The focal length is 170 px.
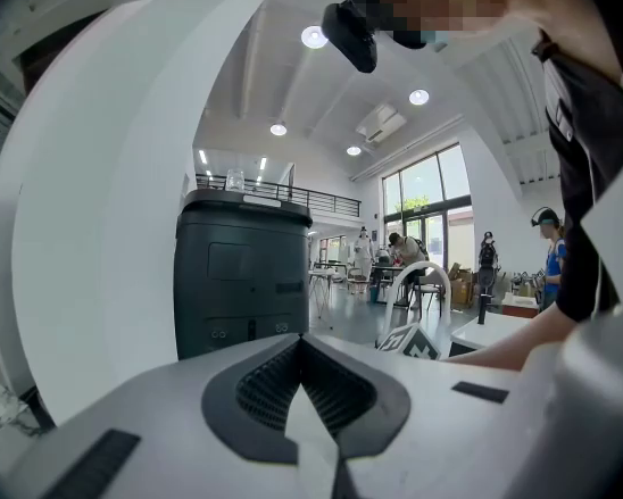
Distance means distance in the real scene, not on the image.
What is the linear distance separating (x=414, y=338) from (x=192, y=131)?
60.6 centimetres

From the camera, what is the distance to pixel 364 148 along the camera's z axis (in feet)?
17.661

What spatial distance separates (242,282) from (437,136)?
588.7cm

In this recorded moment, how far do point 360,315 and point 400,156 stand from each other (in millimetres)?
5163

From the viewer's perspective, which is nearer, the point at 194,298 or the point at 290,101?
the point at 194,298

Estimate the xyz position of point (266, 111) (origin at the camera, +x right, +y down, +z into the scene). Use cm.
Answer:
(-130.4, -425.8, 435.3)

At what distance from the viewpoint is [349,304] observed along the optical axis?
10.477ft

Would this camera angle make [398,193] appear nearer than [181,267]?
No

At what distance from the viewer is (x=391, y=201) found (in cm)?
574.7

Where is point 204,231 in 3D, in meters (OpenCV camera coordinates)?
(-0.352, -0.062, 0.501)

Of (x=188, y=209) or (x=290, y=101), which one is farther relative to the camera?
(x=290, y=101)

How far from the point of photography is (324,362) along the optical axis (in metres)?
0.081

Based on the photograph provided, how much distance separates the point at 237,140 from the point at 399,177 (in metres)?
5.528

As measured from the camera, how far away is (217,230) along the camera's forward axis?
0.520m

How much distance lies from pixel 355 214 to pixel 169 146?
6.858 metres

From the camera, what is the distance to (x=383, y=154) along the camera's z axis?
5162 mm

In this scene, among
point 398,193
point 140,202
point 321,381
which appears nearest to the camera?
point 321,381

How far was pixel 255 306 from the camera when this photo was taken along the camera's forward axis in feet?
1.877

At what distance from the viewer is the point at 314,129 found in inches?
196.10

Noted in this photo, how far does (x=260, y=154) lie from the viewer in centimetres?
505.5

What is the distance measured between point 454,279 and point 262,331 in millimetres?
4530

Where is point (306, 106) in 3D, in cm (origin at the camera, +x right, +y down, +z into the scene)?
(-7.8, -417.3, 416.3)

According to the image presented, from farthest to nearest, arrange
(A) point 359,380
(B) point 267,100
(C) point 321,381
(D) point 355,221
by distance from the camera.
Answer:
(D) point 355,221
(B) point 267,100
(C) point 321,381
(A) point 359,380
